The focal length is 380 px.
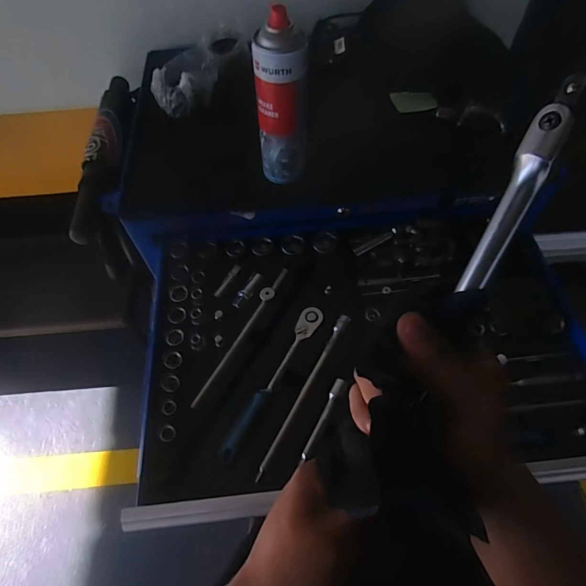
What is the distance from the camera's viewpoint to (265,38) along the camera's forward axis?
43.3cm

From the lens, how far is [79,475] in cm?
123.5

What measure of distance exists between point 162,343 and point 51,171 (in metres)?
1.315

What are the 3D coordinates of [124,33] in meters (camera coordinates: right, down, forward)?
(-0.350, -0.541, 0.797)

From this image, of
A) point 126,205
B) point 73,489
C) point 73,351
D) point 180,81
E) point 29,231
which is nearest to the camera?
point 126,205

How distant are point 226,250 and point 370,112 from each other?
35.9 cm

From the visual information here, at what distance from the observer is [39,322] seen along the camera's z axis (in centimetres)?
170.9

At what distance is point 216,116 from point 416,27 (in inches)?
15.38

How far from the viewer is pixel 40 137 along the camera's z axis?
1378 mm

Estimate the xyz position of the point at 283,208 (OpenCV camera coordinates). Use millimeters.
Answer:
(-15, -139, 627)

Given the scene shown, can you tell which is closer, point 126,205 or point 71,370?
point 126,205

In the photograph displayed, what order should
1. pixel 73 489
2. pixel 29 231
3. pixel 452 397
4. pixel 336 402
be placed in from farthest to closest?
pixel 29 231
pixel 73 489
pixel 336 402
pixel 452 397

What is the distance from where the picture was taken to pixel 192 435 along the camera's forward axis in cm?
47.1

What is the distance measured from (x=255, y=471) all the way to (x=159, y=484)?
0.108 metres

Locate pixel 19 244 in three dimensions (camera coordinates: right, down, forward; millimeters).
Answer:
(-1171, -208, 1636)

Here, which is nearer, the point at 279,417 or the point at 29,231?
the point at 279,417

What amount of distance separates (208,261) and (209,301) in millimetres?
68

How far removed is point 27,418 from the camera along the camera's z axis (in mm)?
1325

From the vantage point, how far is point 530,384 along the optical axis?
19.72 inches

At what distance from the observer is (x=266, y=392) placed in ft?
1.645

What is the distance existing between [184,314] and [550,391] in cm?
50.0

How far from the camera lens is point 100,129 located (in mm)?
692

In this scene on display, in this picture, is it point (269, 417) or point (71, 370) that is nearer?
point (269, 417)
